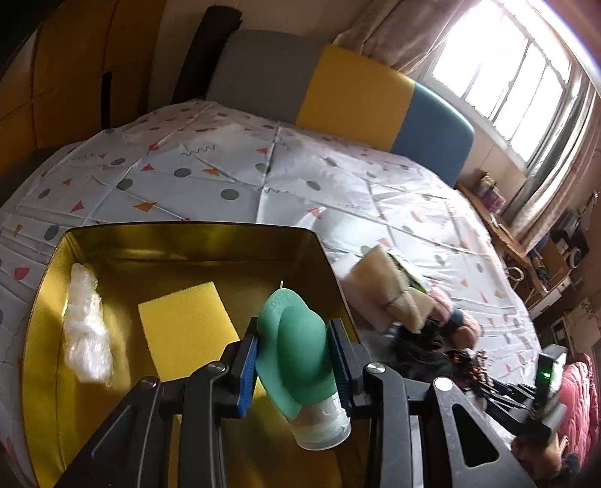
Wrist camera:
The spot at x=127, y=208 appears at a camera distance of 9.8 in.
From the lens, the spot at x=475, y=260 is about 18.0 in away.
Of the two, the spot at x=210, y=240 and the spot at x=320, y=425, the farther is the spot at x=210, y=240.
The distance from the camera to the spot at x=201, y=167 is 13.7 in.
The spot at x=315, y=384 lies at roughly 3.7 in from the camera.
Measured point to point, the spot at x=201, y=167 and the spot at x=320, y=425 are 15.4 in apart.
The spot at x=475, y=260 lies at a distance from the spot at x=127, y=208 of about 28.4 in.
